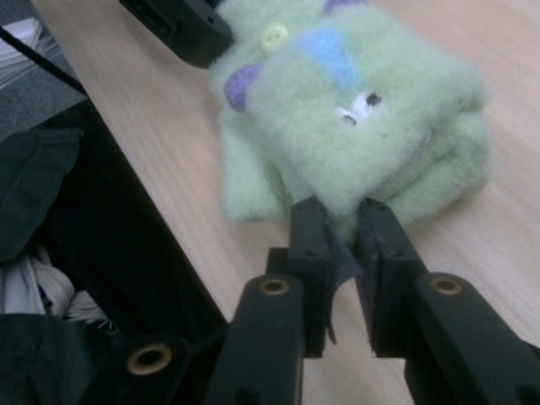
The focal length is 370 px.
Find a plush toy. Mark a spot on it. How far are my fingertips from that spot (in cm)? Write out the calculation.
Where the fingertips would meet: at (332, 223), depth ~ 11.2 cm
Plush toy: at (351, 122), depth ~ 10.7 cm
Ahead = object depth - fingertip depth = 10.7 - 11.2 = -0.5 cm
Right of the fingertips ~ 0.5 cm
Down from the fingertips ~ -3.0 cm
Distance = sqrt(ahead**2 + right**2 + down**2) = sqrt((-0.5)**2 + 0.5**2 + (-3.0)**2) = 3.1 cm
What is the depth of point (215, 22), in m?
0.136
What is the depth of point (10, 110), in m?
1.047
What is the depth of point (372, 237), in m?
0.080
